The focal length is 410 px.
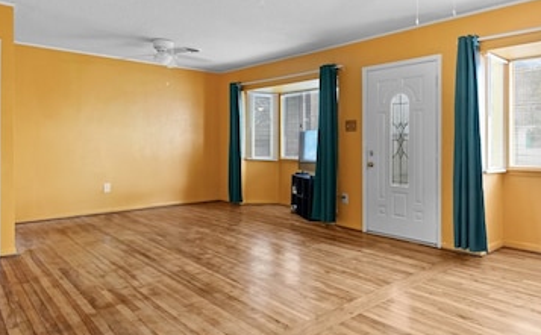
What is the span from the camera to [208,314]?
279 centimetres

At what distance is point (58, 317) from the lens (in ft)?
9.13

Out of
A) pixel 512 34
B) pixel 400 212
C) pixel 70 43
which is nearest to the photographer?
pixel 512 34

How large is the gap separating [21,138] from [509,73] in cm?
641

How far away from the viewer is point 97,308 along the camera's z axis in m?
2.92

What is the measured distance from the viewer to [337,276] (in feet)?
11.6

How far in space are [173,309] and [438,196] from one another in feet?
10.1

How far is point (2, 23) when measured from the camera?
406 centimetres

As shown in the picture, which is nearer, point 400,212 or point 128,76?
point 400,212

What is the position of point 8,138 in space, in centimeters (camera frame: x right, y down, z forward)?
(-259, -29, 413)

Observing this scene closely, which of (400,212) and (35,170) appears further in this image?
(35,170)

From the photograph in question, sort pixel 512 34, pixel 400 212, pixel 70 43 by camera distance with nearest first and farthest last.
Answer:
pixel 512 34, pixel 400 212, pixel 70 43

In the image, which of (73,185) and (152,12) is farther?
(73,185)

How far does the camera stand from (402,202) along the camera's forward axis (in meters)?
4.85

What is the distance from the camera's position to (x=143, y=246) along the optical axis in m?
4.63

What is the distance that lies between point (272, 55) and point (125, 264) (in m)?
3.90

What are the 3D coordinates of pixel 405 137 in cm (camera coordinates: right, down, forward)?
(163, -37, 479)

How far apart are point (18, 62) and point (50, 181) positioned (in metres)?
1.72

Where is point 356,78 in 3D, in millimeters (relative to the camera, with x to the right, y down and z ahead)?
(1169, -1203, 5368)

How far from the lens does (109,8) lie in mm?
4229

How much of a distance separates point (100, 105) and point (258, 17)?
3.39 meters

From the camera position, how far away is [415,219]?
4695 mm

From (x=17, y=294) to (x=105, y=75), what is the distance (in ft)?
13.9
